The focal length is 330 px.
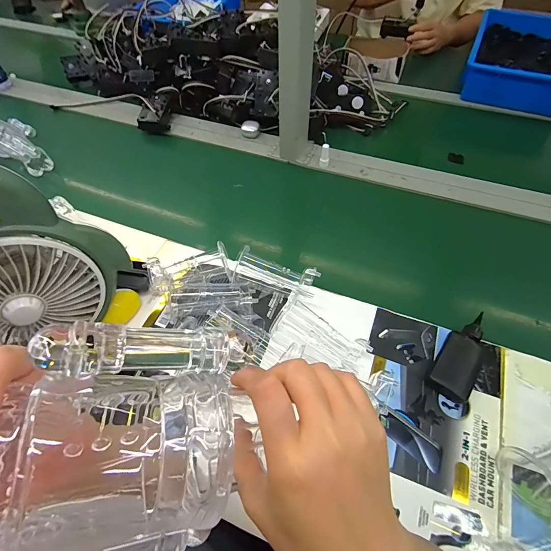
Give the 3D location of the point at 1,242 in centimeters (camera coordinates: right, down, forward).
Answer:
(-28.6, -3.5, 34.6)

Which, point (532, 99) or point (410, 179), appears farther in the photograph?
point (532, 99)

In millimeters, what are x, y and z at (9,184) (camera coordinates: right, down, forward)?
(-272, -93, 339)

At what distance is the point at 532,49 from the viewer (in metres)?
1.017

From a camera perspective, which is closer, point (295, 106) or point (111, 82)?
point (295, 106)

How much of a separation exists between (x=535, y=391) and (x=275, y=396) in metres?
0.464

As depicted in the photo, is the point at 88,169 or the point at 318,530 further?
the point at 88,169

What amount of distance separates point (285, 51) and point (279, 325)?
470 mm

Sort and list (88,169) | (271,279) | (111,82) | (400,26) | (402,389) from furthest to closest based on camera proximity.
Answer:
(400,26)
(111,82)
(88,169)
(271,279)
(402,389)

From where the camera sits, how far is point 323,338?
0.462 m

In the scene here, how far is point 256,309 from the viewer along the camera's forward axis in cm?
53.1

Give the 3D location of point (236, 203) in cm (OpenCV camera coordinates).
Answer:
(-11.4, -20.9, 96.8)

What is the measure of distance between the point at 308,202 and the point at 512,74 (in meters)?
0.579

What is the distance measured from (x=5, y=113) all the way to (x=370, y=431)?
1202 millimetres

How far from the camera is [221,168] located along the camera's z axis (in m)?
0.925

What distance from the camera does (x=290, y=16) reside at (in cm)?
53.6

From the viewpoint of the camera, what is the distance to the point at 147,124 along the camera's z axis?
0.810m

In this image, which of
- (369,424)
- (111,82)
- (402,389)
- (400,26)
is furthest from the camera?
(400,26)

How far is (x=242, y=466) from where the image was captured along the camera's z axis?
7.91 inches

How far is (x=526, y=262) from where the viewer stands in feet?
2.353

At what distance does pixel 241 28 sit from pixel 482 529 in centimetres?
98.9

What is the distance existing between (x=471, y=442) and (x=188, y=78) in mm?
946

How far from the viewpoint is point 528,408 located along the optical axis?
444mm
